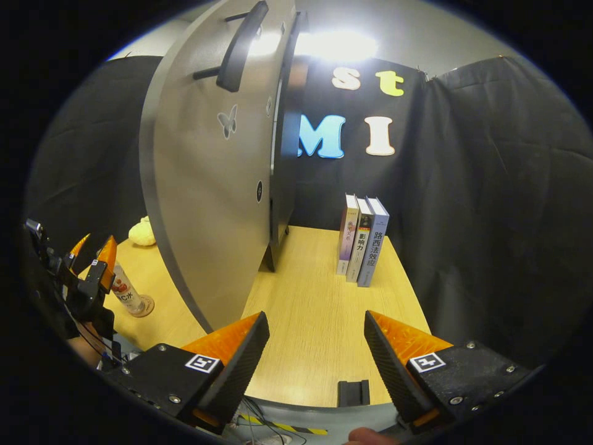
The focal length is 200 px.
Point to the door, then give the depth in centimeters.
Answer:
(204,185), 17.2 centimeters

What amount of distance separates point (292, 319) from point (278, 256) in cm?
27.4

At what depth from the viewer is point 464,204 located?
2.000 ft

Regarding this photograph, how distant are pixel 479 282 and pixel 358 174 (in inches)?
32.73

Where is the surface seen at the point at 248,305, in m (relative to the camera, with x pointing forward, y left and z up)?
(0.432, 0.121, -0.227)

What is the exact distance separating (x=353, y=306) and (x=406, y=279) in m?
0.226

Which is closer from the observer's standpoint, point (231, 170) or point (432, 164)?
point (231, 170)

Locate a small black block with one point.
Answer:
[353,392]

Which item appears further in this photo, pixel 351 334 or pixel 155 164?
pixel 351 334

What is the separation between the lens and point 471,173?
0.563m

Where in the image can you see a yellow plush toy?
[141, 234]

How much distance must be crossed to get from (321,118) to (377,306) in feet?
3.341

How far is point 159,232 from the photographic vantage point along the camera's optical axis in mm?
118

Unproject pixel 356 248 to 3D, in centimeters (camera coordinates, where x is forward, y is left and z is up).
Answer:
(49.6, -15.7, -7.8)

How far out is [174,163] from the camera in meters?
0.118

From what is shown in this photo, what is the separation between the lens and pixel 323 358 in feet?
0.953

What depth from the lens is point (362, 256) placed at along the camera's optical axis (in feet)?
1.630

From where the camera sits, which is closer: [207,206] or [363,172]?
[207,206]

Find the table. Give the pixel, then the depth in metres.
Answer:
(303, 334), 0.353 metres

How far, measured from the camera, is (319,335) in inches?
13.75

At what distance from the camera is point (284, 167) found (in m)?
0.488
